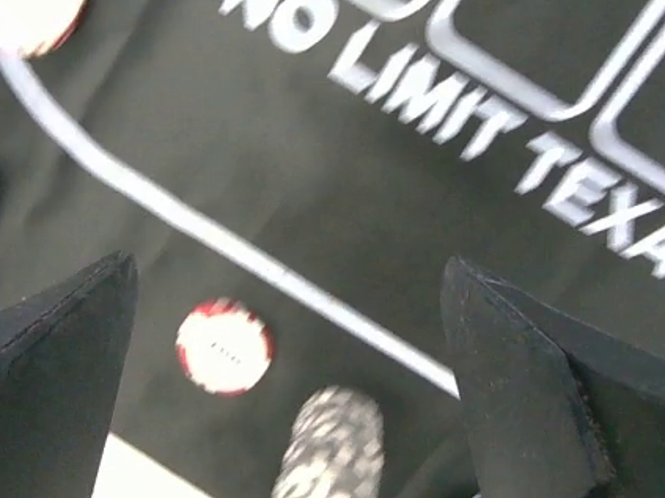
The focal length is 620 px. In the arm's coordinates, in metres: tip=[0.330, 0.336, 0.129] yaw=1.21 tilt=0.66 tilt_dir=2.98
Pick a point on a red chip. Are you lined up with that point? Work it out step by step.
Red chip: pixel (225, 346)
Going straight down, the gripper lands at: (338, 171)
Offset right in the picture: about -0.052 m
Offset up in the picture: about -0.086 m
Picture right, in the arm's axes = (cos(yaw), sin(yaw)) = (cos(1.21), sin(1.21)) = (0.353, 0.936)
Picture up, in the arm's axes = (-sin(yaw), cos(yaw)) = (-0.936, 0.353)
Move = offset right * picture right + offset up * picture up = -0.052 * (0.353, 0.936) + (-0.086) * (-0.936, 0.353) = (0.062, -0.079) m
Target = tip + move = (0.330, 0.336) + (0.062, -0.079) = (0.392, 0.257) m
Distance to move = sqrt(0.062^2 + (-0.079)^2) = 0.100 m
Lined up (within 0.02 m)? 0.100 >= 0.02, so no
